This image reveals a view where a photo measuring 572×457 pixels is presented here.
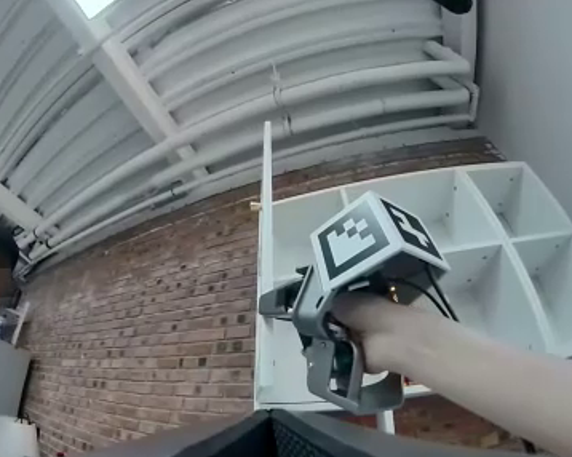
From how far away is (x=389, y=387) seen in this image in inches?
6.72

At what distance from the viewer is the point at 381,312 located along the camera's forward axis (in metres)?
0.166

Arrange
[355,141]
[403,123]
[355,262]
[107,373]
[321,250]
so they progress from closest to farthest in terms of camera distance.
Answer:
[355,262] < [321,250] < [107,373] < [403,123] < [355,141]

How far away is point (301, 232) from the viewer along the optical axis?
946mm

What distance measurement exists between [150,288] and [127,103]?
1138mm

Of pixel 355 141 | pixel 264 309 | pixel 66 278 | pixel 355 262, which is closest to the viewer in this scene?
pixel 355 262

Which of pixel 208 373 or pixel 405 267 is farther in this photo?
pixel 208 373

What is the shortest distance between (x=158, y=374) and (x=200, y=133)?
1.263 meters

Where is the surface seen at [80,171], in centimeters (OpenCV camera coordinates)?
(-179.8, -61.0, 178.4)

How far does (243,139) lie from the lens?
4.468ft

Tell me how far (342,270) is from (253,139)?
1315 mm

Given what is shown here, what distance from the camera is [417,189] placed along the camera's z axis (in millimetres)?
821

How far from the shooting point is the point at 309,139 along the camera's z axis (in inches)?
55.93

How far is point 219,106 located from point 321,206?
1200 mm

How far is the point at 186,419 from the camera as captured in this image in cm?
70.0

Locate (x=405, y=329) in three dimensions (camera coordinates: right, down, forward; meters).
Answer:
(0.088, 0.069, 0.155)

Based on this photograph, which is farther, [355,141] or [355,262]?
[355,141]

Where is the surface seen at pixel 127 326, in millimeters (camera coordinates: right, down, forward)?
(-895, 515, 1103)

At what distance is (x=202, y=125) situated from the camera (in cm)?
128.5

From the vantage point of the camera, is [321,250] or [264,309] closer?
[321,250]

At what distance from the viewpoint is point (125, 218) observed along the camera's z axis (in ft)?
5.607

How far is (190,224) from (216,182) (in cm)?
33.6

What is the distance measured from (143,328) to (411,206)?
137.1cm
